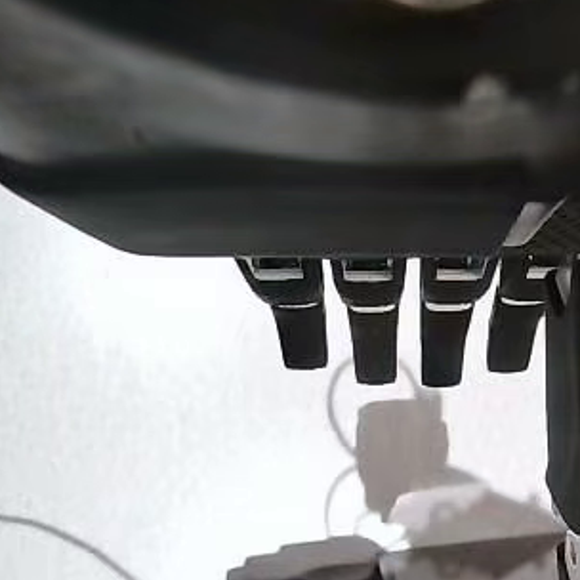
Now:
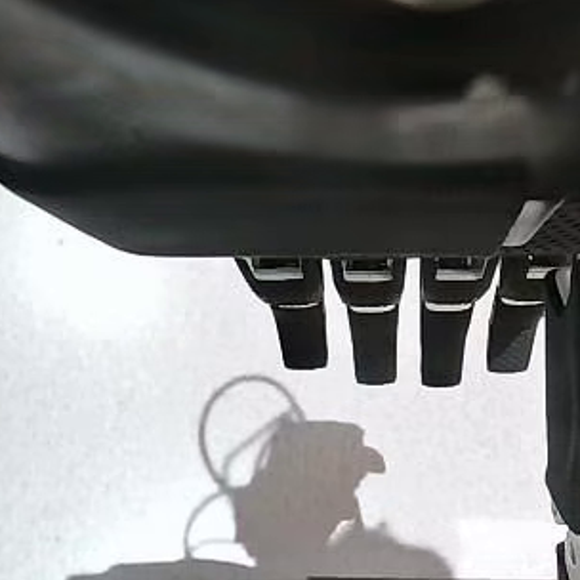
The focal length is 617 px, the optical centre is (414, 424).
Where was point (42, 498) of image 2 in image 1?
[132, 513]
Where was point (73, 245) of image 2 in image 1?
[116, 278]
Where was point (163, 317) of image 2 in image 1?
[207, 330]
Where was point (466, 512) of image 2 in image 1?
[522, 468]
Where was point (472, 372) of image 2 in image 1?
hidden
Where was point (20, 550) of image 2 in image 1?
[121, 561]
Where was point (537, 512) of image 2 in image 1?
out of view
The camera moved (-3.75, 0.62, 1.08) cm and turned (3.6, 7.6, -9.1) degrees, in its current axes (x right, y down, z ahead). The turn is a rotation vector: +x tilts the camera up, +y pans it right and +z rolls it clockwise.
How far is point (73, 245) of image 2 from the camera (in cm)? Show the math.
In image 1: (116, 278)
Lens distortion: small
Corrected for the turn = (116, 278) rotated by (-3.6, -7.6, 9.1) degrees = (40, 255)
Disparity in x = 40 - 73 = -33 px
Pixels from centre = 40 - 414 = -374 px
Depth = (focal length · move right - pixels from centre · move ahead) / disparity = (617 · (-3.75) - (-374) · 1.08) / (-33) = (-2313.75 - (-403.92)) / (-33) = -1909.83 / (-33) = 57.9 cm
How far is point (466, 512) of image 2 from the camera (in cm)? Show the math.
In image 1: (522, 468)
Lens distortion: small
Corrected for the turn = (522, 468) rotated by (-3.6, -7.6, 9.1) degrees = (429, 516)
Disparity in x = 429 - 466 = -37 px
Pixels from centre = 429 - 414 = 15 px
Depth = (focal length · move right - pixels from centre · move ahead) / disparity = (617 · (-3.75) - 15 · 1.08) / (-37) = (-2313.75 - 16.2) / (-37) = -2329.95 / (-37) = 63.0 cm
